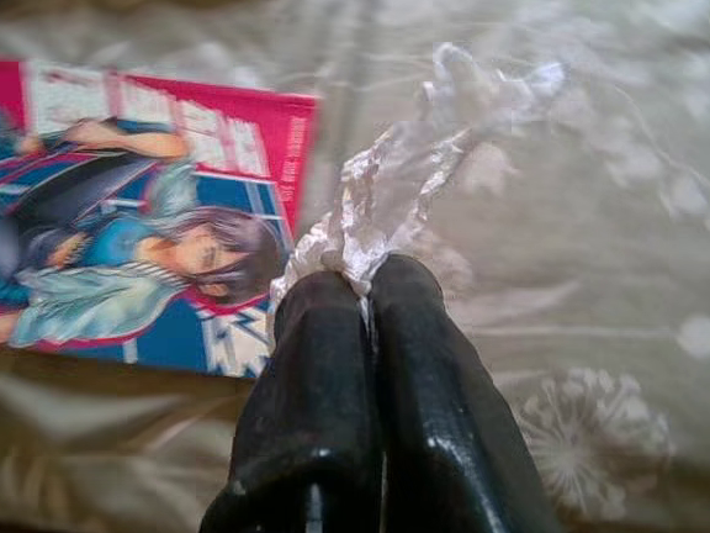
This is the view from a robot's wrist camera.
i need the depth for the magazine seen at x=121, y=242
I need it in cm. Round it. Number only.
24
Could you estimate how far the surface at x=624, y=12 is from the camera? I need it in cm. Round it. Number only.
31
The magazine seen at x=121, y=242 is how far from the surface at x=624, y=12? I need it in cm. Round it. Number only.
32
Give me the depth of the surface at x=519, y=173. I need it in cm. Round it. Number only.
28
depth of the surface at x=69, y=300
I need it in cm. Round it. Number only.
23
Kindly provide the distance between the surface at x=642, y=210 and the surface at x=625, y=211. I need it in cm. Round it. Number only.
1
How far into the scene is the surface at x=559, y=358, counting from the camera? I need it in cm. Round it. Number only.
25
